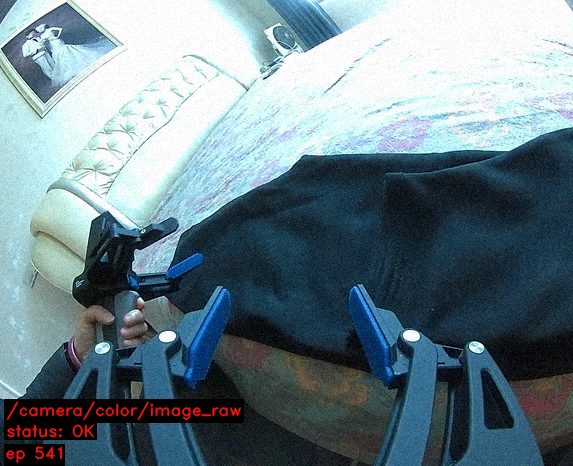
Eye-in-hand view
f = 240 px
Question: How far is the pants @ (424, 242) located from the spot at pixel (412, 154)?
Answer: around 4.1 inches

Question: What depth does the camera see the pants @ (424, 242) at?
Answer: around 5.6 inches

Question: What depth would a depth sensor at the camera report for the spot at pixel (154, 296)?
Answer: around 11.2 inches

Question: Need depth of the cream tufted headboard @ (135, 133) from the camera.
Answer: around 41.0 inches

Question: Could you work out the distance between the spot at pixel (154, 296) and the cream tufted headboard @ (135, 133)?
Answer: around 47.2 inches

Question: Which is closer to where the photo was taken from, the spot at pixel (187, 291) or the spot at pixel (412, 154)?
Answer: the spot at pixel (412, 154)

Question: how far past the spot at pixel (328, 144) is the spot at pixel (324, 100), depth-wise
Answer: around 5.7 inches

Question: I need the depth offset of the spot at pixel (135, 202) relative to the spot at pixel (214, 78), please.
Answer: around -14.6 inches

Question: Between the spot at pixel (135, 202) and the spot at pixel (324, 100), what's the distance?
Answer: around 38.9 inches

